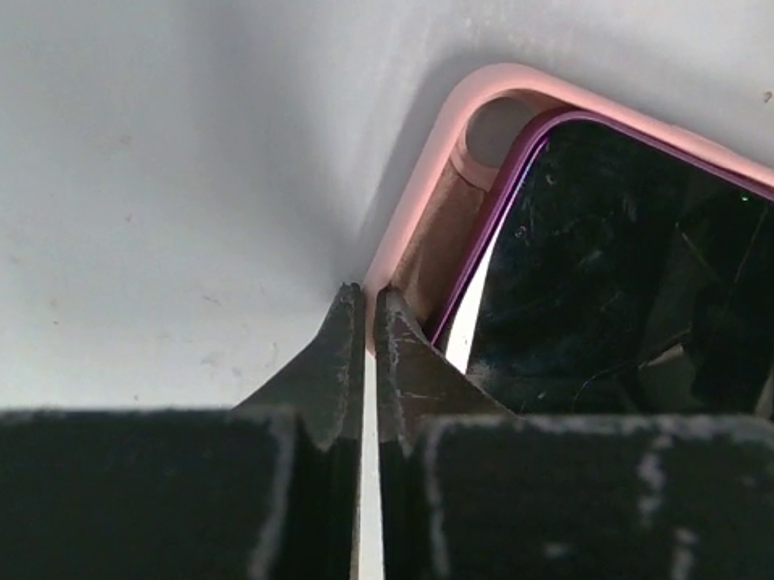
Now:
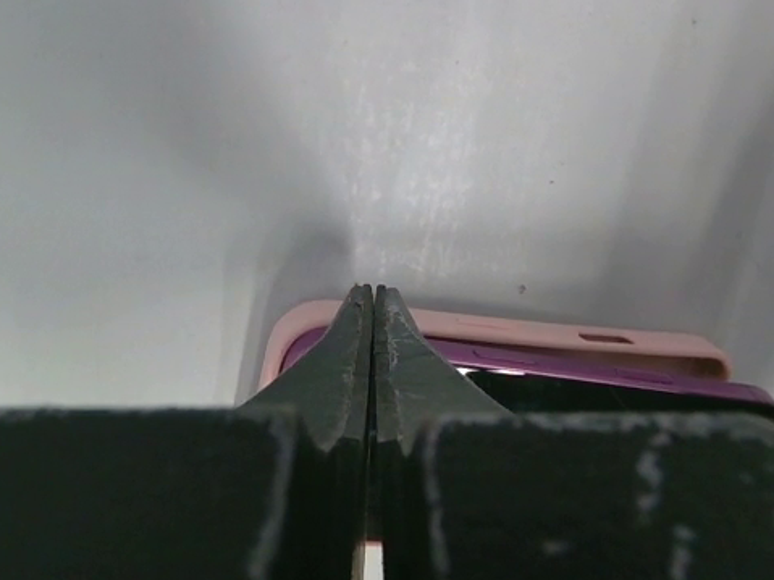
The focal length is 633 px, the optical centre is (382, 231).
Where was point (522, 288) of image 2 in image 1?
[768, 97]
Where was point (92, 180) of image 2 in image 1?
out of view
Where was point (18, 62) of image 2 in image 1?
out of view
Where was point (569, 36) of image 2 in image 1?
out of view
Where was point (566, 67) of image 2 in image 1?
out of view
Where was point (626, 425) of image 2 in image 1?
on the gripper
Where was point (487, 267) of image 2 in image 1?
[732, 62]
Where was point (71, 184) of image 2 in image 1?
out of view
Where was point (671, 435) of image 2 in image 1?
on the gripper
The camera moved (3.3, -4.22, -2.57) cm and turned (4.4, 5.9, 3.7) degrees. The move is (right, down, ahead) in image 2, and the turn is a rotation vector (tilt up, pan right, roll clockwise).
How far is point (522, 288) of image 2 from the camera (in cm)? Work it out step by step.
Same point in image 1: (768, 97)
Lens distortion: small
Without the rotation = (768, 97) rotated by (-4.4, -5.9, -3.7) degrees = (672, 132)
Shift in y = 132 - 288 = -156 px
Pixels from centre = 132 - 231 = -99 px
Depth = (focal length * move down - pixels from centre * move ahead) / shift = (633 * (-4.22) - (-99) * (-2.57)) / (-156) = (-2671.26 - 254.43) / (-156) = -2925.69 / (-156) = 18.8 cm
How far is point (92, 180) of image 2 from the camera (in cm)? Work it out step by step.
Same point in image 1: out of view, so can't triangulate
Depth by eye: about 14.1 cm
